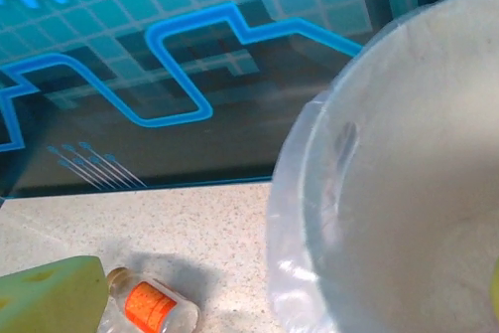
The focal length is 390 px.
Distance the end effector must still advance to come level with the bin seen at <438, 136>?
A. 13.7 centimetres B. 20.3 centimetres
B. 20.3 centimetres

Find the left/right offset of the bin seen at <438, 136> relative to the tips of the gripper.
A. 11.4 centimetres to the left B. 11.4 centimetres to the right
B. 11.4 centimetres to the right

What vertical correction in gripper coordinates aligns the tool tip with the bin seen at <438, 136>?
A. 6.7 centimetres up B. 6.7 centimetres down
B. 6.7 centimetres down

